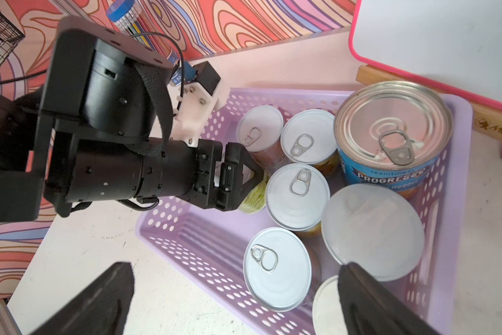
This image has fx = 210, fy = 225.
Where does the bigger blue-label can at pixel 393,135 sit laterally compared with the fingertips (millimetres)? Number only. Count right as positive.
135
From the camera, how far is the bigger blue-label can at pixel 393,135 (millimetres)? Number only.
188
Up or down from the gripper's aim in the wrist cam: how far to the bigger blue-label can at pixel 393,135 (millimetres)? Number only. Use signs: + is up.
17
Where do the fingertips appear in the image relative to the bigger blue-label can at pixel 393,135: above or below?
below
